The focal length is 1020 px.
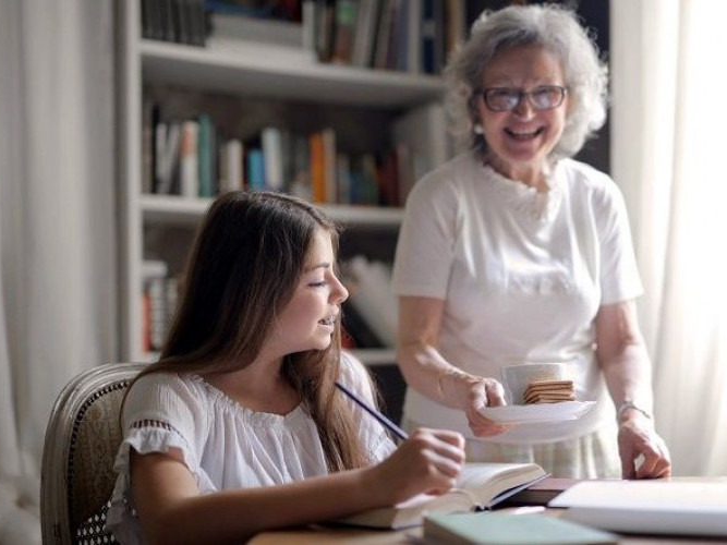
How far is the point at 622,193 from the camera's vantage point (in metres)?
2.47

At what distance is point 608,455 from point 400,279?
51cm

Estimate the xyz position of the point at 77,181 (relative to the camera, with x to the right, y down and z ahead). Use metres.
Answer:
(-0.74, -0.24, 2.65)

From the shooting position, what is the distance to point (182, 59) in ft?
9.25

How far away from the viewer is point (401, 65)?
10.5 feet

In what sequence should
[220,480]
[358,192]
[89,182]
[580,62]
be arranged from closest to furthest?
[220,480]
[580,62]
[89,182]
[358,192]

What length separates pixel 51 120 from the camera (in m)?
2.61

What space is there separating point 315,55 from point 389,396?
1085 mm

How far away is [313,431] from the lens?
144cm

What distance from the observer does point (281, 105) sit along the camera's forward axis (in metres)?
3.27

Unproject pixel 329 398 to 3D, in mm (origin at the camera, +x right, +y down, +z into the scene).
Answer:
(-48, 180, 1458)

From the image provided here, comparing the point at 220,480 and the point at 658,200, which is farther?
the point at 658,200

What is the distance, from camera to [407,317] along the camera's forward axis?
73.8 inches

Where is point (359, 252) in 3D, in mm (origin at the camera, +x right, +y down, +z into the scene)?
(-15, -68, 3414)

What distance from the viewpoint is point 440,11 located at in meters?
3.25

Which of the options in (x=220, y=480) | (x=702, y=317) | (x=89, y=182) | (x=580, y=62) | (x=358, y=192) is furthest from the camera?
(x=358, y=192)

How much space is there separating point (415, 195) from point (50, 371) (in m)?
1.14

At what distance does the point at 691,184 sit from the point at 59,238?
154 centimetres

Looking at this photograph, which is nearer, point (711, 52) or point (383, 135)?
point (711, 52)

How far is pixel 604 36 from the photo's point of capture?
2651 millimetres

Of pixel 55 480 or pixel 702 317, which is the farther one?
pixel 702 317

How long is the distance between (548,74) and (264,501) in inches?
43.1

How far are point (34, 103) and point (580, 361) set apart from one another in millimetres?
1540
